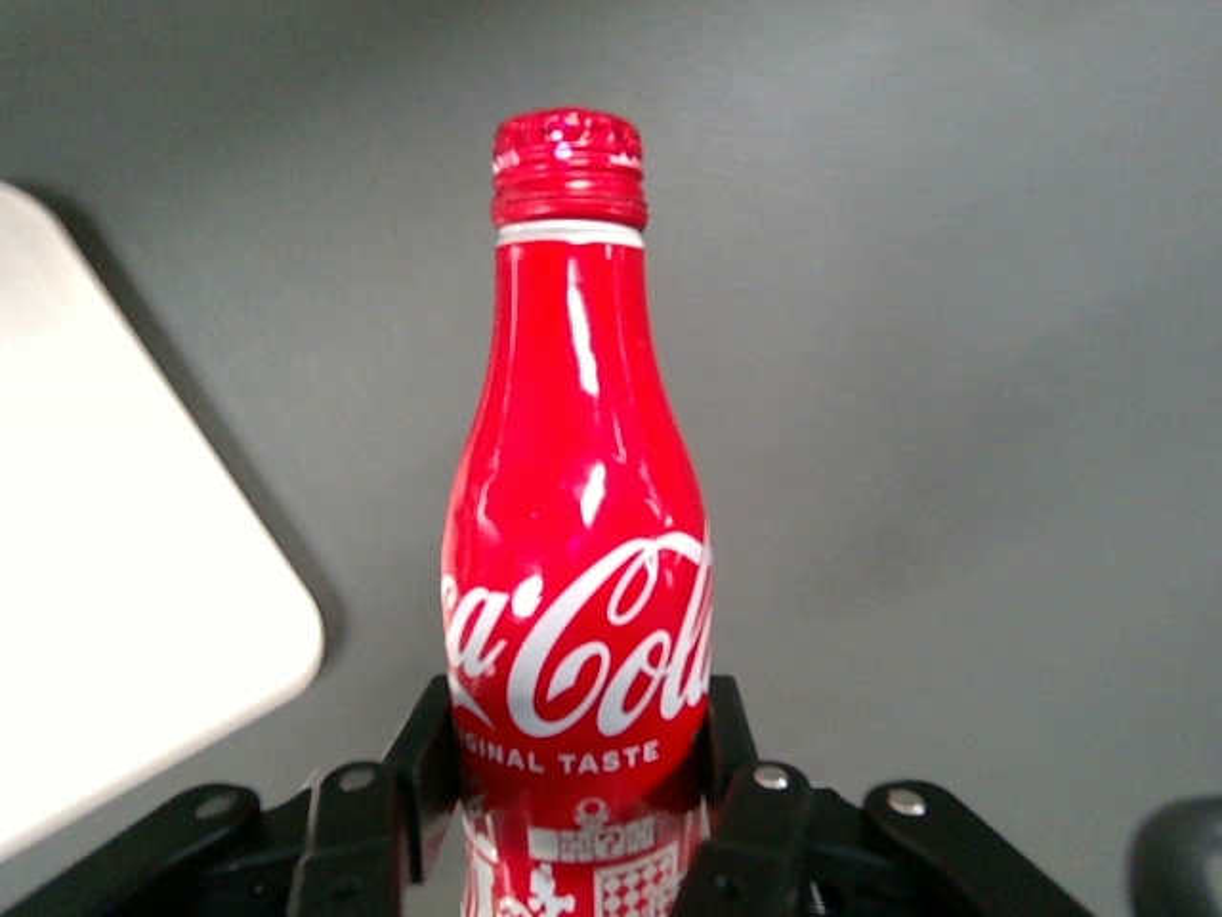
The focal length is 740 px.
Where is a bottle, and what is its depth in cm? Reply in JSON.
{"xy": [575, 545], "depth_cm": 11.5}
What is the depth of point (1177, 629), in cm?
40.5
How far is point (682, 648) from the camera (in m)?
0.125
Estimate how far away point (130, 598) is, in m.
0.367
